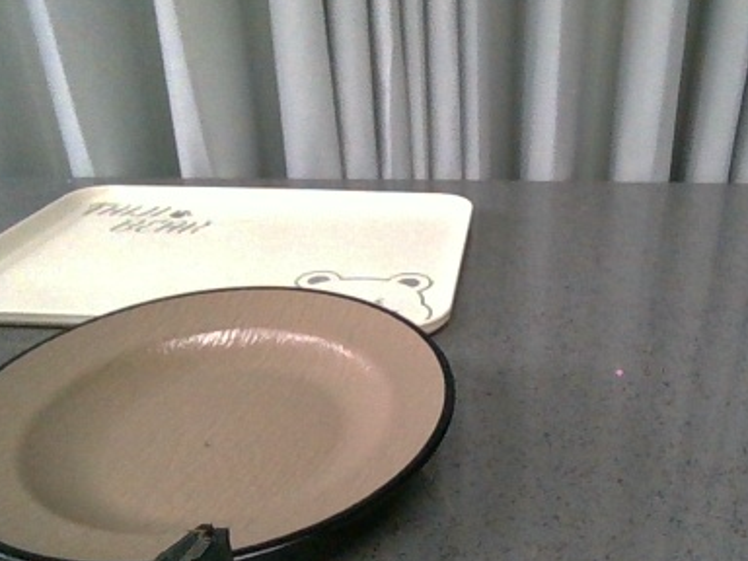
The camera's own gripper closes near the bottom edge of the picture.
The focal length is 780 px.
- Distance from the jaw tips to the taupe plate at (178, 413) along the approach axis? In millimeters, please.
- ~251 millimeters
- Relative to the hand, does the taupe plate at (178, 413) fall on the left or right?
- left
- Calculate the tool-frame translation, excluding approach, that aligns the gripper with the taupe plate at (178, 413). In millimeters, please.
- 155 millimeters to the left and 142 millimeters down
